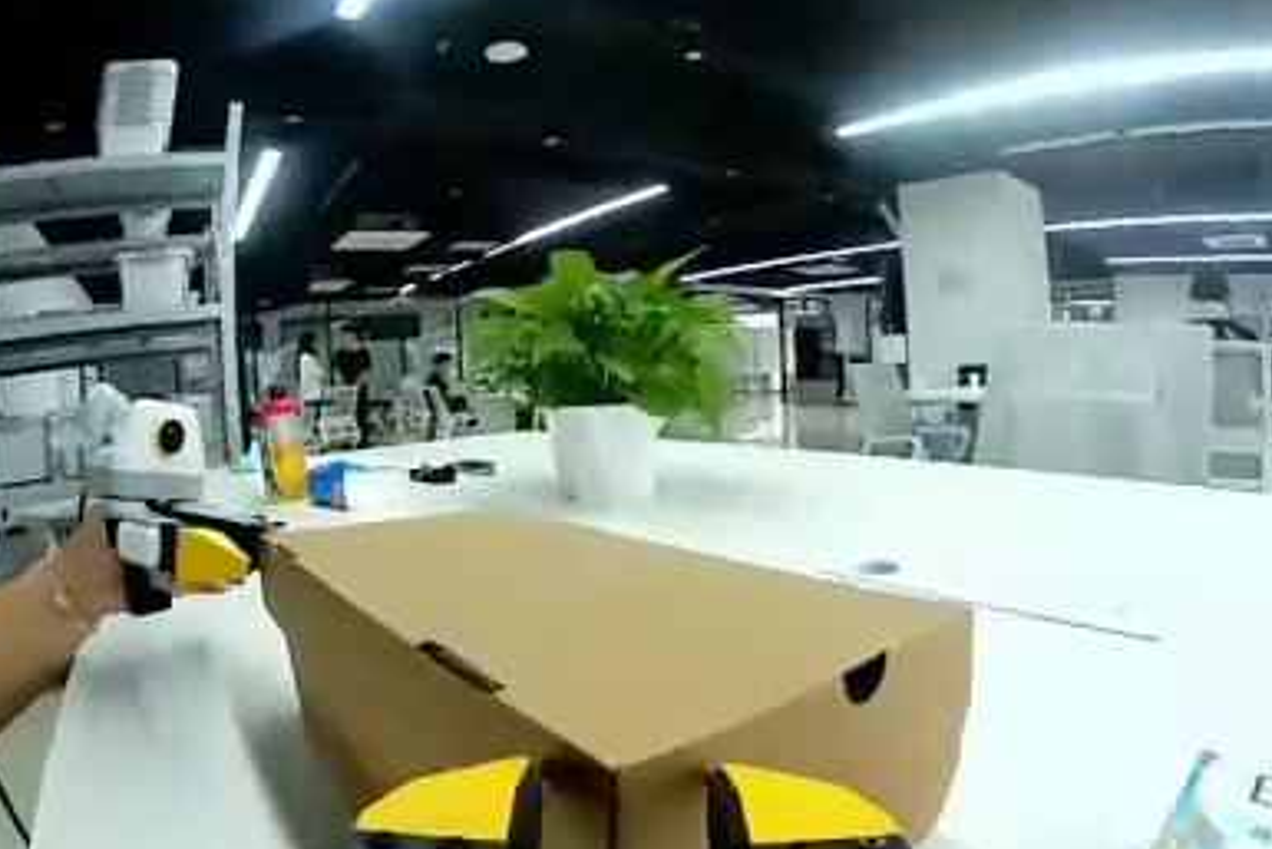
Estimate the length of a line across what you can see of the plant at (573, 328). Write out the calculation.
True size: about 33.3 cm
Opposite edges: (484, 318), (730, 347)
Size in pixels = sqrt((730 - 484)^2 + (347 - 318)^2) = 248 px
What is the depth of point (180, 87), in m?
2.815
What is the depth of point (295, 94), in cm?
321.7
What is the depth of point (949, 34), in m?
2.598
